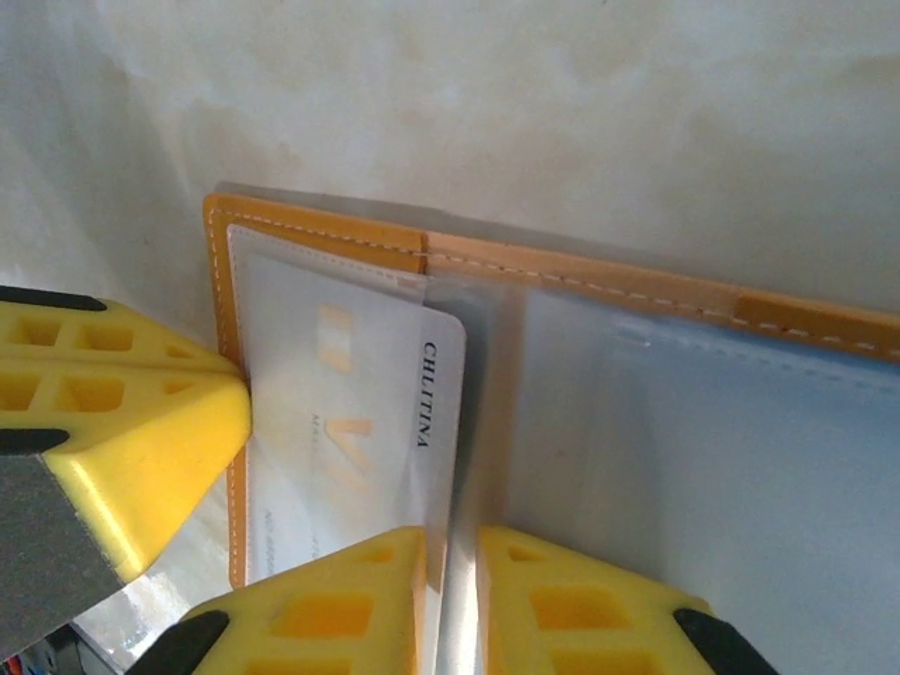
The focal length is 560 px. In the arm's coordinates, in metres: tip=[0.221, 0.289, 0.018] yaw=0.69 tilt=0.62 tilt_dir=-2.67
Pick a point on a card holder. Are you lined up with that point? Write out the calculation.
Card holder: pixel (692, 432)
Spot straight below the gripper: (467, 539)
Error right in the picture ≈ 0.033 m
Error up in the picture ≈ 0.029 m
Picture right, in the arm's axes = (cos(yaw), sin(yaw)) = (cos(0.69), sin(0.69)) = (0.771, 0.637)
Picture up, in the arm's axes = (-sin(yaw), cos(yaw)) = (-0.637, 0.771)
Move = error right · picture right + error up · picture up = 0.033 · (0.771, 0.637) + 0.029 · (-0.637, 0.771) = (0.007, 0.043) m
Target = tip + move = (0.221, 0.289) + (0.007, 0.043) = (0.228, 0.332) m
Length of the move = √(0.007² + 0.043²) = 0.044 m
Lined up (within 0.02 m)? 0.044 ≥ 0.02, so no
